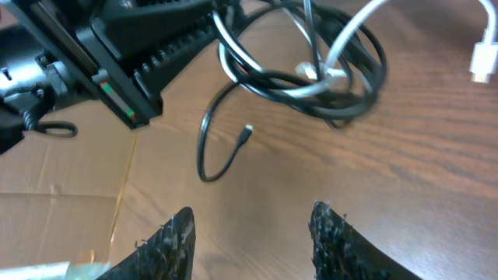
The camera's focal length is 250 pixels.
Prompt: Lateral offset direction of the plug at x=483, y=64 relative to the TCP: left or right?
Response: Pretty sure it's right.

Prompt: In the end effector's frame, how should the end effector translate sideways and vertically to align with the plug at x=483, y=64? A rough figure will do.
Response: You'd move 21 centimetres right and 4 centimetres up.

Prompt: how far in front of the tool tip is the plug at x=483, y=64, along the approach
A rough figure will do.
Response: The plug at x=483, y=64: 16 centimetres.

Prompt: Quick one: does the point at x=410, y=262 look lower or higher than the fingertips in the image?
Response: In the image, the point at x=410, y=262 appears lower than the fingertips.

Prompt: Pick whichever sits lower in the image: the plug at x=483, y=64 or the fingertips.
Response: The fingertips are lower in the image.

